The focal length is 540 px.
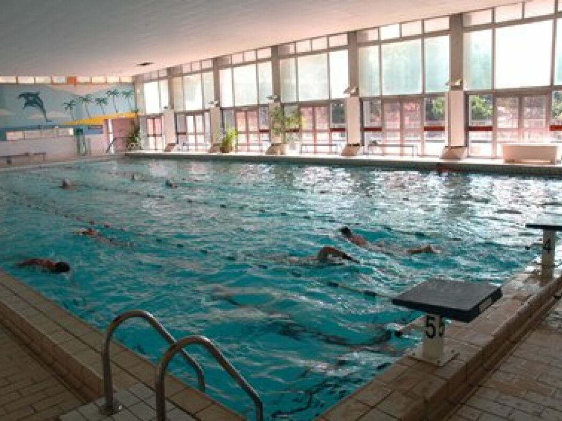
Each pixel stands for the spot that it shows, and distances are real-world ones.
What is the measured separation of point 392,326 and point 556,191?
764cm

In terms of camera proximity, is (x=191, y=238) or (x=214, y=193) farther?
(x=214, y=193)

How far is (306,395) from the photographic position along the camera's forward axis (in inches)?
159

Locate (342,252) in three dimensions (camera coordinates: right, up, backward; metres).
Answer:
(0.83, -0.56, -7.25)

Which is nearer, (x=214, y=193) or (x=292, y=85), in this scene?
(x=214, y=193)

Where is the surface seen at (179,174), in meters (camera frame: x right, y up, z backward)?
(-3.32, 1.17, -17.65)

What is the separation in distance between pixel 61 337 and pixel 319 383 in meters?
2.04

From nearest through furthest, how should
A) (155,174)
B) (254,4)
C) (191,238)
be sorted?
1. (191,238)
2. (254,4)
3. (155,174)

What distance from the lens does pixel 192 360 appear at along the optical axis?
3.39 meters

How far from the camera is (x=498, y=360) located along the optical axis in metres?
3.66

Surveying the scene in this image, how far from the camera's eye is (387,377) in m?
3.27

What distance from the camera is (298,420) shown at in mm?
3745

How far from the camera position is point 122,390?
3274mm

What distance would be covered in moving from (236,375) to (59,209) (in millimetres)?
10966

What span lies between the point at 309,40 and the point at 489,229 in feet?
44.9

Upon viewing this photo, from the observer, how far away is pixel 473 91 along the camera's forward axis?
16028 millimetres

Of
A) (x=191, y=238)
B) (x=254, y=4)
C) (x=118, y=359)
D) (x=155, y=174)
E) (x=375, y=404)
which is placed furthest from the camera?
(x=155, y=174)

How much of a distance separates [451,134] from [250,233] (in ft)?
30.9

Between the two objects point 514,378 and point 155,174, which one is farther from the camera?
point 155,174

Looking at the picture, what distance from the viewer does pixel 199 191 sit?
13808 millimetres

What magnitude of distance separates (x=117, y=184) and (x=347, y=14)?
8208mm

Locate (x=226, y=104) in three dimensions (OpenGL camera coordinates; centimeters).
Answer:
(-246, 478, -2437)

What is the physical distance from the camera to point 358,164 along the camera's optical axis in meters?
17.1
